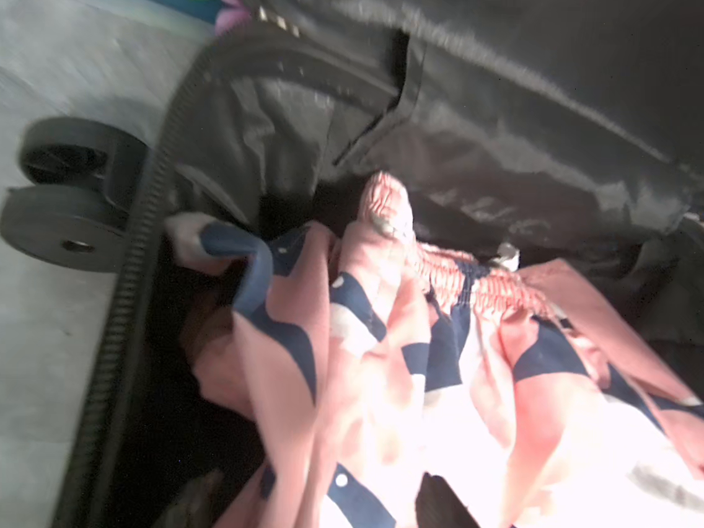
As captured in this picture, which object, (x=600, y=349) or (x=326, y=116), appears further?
(x=600, y=349)

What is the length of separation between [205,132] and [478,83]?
0.120 meters

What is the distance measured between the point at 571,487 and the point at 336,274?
15.1 cm

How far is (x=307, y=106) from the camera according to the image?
0.158m

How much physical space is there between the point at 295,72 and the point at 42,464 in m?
0.178

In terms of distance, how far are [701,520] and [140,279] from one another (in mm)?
258

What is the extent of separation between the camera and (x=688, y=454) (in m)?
0.218

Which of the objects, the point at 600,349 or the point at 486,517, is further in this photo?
the point at 600,349

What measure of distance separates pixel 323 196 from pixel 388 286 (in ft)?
0.215

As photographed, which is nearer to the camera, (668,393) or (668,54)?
(668,54)

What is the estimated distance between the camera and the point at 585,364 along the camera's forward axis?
0.223 m

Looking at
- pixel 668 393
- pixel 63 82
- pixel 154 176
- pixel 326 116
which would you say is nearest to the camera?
pixel 154 176

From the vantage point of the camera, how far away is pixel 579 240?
27.0 centimetres

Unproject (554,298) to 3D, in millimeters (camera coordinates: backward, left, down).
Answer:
(-263, -122, 20)

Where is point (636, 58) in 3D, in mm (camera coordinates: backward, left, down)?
(-193, -124, -84)

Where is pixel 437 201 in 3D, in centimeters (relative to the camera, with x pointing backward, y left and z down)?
(-22.3, -4.3, -3.1)

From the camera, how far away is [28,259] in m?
0.180

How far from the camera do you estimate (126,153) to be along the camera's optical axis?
15.8 cm

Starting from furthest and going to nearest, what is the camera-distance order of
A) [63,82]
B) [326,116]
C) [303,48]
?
1. [63,82]
2. [326,116]
3. [303,48]

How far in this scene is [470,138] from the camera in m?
0.187

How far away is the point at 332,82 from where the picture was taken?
0.508ft

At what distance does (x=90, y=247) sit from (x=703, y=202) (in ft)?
1.190

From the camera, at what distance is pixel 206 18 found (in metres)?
0.288
